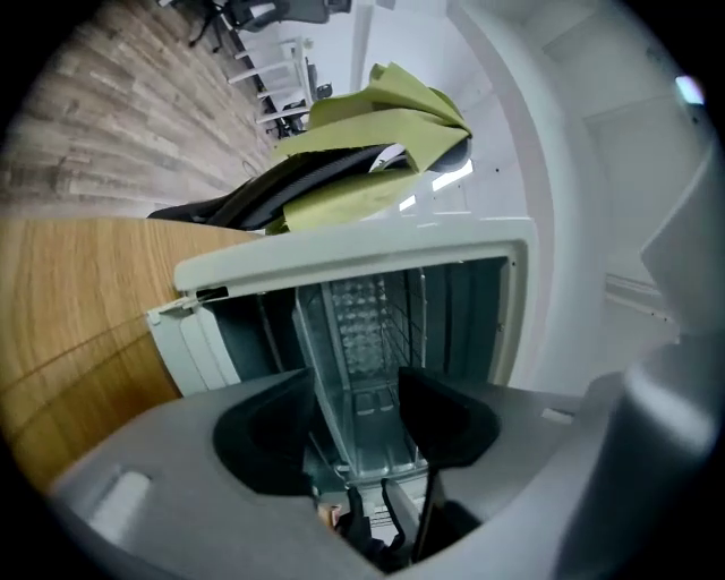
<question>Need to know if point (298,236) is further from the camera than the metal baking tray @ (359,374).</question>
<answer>No.</answer>
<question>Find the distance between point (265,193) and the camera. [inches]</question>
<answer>Approximately 7.6 inches.</answer>
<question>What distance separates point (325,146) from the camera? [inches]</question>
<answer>Approximately 5.7 inches.</answer>
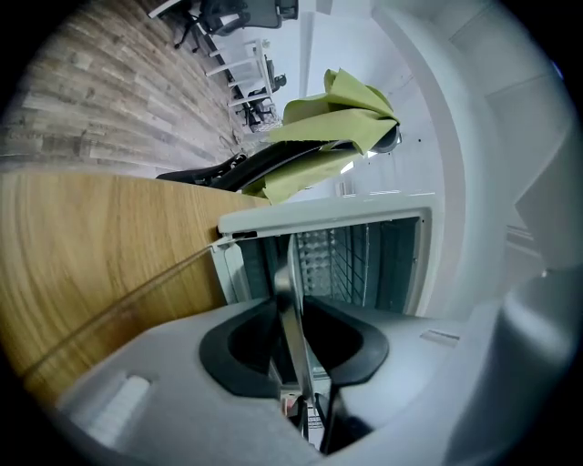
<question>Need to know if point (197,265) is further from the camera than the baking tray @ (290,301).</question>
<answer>Yes.</answer>
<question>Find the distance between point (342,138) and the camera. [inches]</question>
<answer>Approximately 7.1 inches.</answer>
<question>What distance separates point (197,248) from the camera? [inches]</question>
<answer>Approximately 5.0 inches.</answer>
